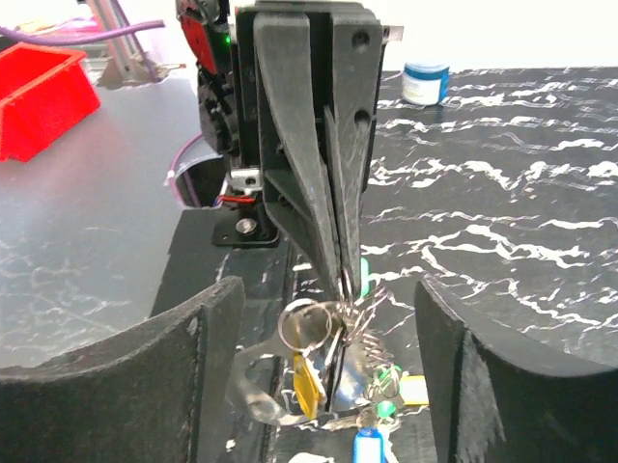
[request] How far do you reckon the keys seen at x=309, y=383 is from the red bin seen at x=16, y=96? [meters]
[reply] ~0.552 metres
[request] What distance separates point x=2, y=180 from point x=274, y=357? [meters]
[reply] ~0.440 metres
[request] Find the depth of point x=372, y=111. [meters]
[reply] ~0.185 metres
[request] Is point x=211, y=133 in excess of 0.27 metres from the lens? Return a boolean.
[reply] true
